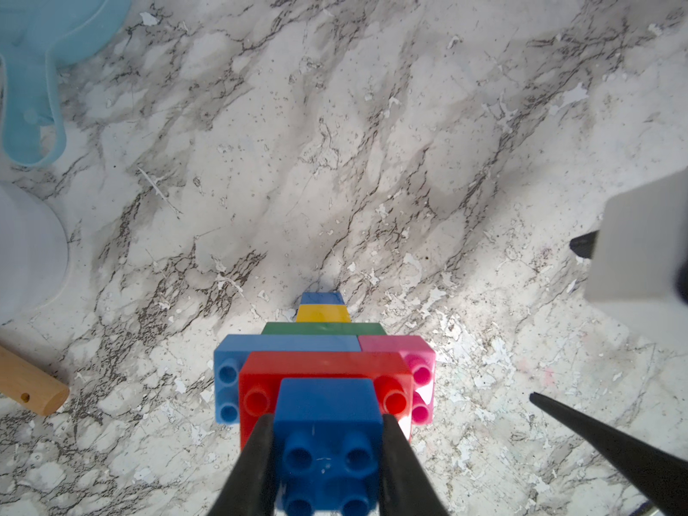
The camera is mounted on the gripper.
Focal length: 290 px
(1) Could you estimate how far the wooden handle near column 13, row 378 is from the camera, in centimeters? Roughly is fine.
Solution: 19
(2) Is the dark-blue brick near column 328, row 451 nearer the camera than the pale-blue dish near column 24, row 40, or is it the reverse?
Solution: dark-blue brick
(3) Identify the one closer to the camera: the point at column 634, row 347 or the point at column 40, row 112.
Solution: point at column 40, row 112
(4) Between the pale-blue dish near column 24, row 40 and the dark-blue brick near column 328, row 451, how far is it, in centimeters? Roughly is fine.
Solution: 31
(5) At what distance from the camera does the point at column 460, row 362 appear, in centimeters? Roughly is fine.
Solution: 25
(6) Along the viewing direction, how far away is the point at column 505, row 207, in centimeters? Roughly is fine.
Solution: 25
